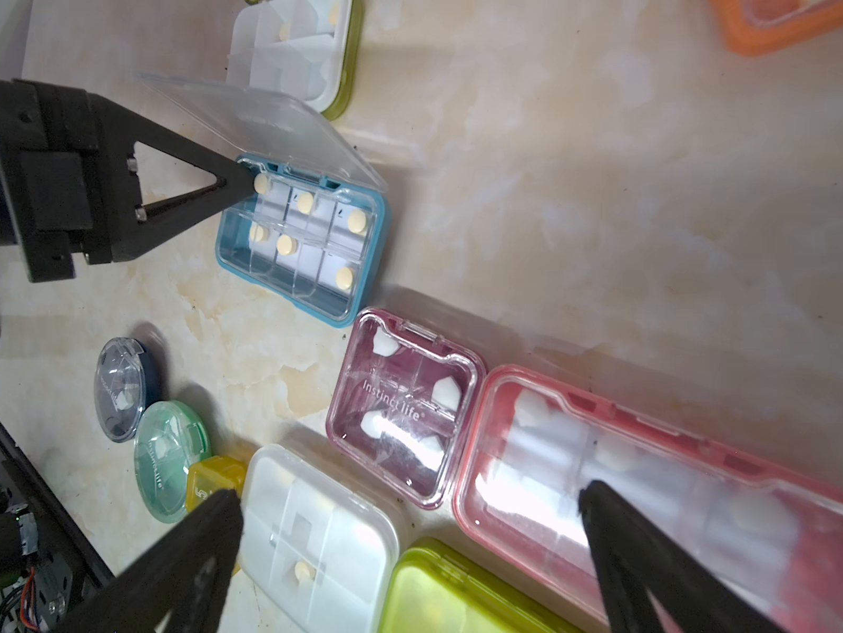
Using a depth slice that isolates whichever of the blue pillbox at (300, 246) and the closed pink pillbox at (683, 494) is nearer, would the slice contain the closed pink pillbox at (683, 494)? yes
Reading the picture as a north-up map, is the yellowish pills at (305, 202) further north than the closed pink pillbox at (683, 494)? yes
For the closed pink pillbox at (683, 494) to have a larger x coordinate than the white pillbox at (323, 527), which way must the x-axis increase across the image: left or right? right
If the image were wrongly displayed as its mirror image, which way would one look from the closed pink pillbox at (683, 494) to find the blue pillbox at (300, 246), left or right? right
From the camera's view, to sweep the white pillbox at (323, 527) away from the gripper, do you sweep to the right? no
